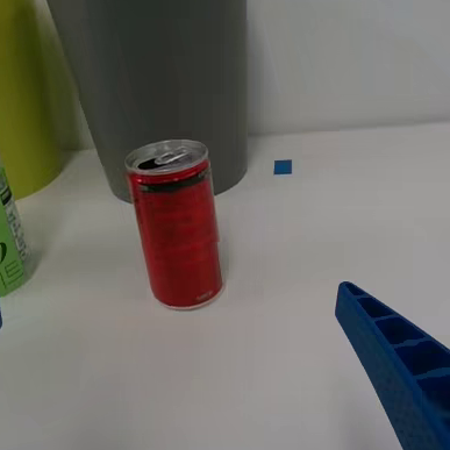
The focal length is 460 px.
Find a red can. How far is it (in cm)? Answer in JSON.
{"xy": [171, 194], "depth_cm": 27.4}
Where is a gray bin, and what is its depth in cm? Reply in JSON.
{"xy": [164, 44], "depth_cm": 38.5}
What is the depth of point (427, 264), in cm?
31.6
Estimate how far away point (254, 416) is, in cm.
22.8
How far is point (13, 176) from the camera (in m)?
0.518
